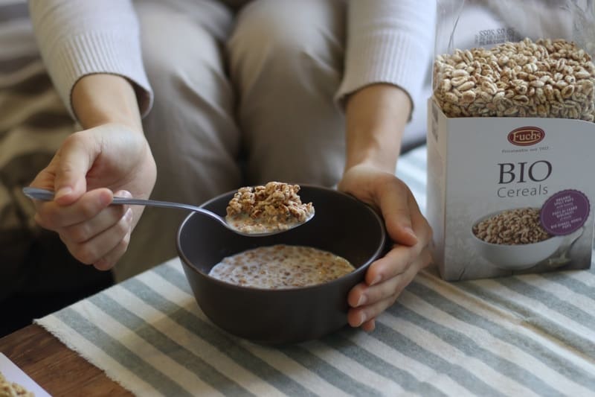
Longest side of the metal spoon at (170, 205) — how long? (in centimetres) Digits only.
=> 19.2
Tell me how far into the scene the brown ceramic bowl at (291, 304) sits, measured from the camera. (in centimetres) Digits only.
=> 66.3
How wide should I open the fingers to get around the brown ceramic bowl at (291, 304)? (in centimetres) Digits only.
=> 13.5
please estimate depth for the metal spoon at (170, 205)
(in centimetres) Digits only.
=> 70.0
